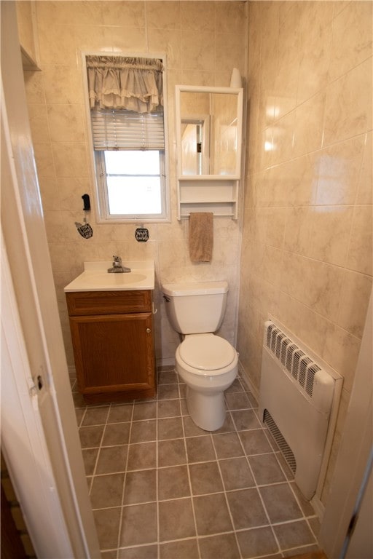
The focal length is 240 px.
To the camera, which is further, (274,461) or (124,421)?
(124,421)

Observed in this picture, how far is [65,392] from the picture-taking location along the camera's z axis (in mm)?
573

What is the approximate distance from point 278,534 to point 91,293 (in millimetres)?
1442

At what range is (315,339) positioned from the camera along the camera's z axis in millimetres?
1020

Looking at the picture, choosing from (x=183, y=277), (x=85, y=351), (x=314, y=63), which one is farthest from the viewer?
(x=183, y=277)

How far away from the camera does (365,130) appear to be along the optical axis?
743 mm

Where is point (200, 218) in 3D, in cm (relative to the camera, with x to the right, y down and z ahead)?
(10, -45, 174)

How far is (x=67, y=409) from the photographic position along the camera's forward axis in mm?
573

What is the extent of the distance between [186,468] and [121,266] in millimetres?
1303

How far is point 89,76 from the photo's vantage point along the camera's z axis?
1514mm

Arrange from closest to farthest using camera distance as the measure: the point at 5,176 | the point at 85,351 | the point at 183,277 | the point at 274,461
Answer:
1. the point at 5,176
2. the point at 274,461
3. the point at 85,351
4. the point at 183,277

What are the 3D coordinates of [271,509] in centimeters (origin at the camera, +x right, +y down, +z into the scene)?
(38, 103, 106)

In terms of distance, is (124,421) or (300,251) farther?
(124,421)

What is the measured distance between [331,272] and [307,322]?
27 cm

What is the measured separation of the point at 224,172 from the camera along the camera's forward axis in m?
1.71

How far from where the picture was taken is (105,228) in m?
1.75

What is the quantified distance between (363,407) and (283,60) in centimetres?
153

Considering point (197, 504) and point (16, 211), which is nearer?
point (16, 211)

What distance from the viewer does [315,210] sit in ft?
3.26

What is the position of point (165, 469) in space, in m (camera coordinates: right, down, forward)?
(-0.11, 0.98, 1.23)

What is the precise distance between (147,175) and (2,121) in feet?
5.11

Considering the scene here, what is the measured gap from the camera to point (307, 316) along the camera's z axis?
3.52 feet

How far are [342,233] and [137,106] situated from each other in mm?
1532
